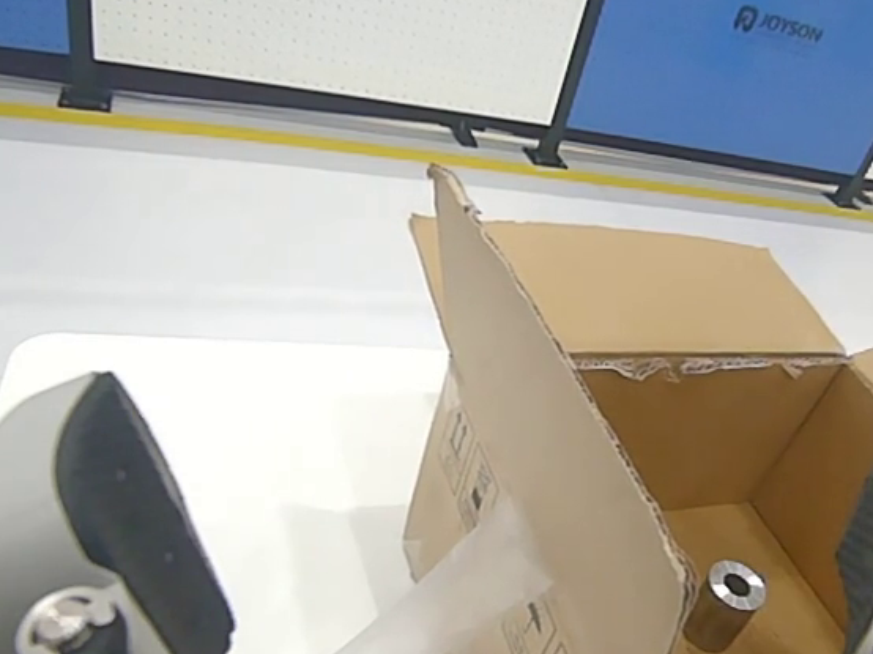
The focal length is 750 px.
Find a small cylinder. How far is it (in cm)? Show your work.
Pixel: (733, 588)
Endpoints: (702, 650), (747, 565)
Size in the image = sqrt((747 - 702)^2 + (650 - 565)^2) = 96 px
Actual size: about 6.2 cm
Distance = focal length * actual size / size in the image = 750 * 6.2 / 96 = 48.4 cm
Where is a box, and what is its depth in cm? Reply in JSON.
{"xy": [662, 404], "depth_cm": 48.9}
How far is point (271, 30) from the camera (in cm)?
216.7
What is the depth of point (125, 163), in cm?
194.2
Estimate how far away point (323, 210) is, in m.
2.020
